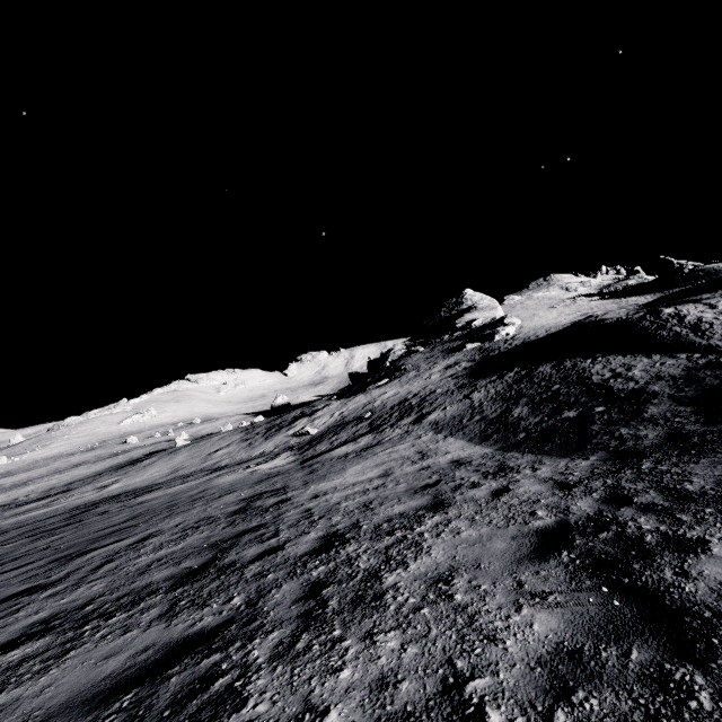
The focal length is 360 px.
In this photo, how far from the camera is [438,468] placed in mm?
10070

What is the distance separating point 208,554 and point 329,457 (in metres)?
10.1

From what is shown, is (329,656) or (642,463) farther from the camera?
(642,463)

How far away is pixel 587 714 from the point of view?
189cm

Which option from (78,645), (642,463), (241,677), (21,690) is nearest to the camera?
(241,677)

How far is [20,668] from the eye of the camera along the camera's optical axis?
3.83 metres

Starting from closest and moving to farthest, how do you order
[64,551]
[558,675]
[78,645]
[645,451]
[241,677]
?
[558,675] → [241,677] → [78,645] → [645,451] → [64,551]

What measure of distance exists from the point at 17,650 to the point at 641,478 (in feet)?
28.4

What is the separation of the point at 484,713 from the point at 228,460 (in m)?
26.3

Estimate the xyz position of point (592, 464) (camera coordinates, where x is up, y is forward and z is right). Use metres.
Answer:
(-2.08, 7.27, 4.67)

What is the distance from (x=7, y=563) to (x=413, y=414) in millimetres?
17219

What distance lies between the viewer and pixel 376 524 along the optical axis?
6035mm

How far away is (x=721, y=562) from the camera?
292 cm

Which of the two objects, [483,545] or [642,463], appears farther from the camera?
[642,463]

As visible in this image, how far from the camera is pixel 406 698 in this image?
2236mm

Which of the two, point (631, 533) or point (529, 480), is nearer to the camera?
point (631, 533)

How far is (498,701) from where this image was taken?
2092 millimetres

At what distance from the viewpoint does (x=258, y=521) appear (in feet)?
26.3

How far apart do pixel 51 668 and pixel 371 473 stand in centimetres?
824

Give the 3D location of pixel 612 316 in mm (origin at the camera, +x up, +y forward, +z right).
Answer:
(3057, 24766, 17220)

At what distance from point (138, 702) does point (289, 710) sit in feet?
4.60

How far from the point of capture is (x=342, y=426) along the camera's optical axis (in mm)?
25312

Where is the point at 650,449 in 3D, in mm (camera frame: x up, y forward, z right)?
(-1740, 7094, 5686)
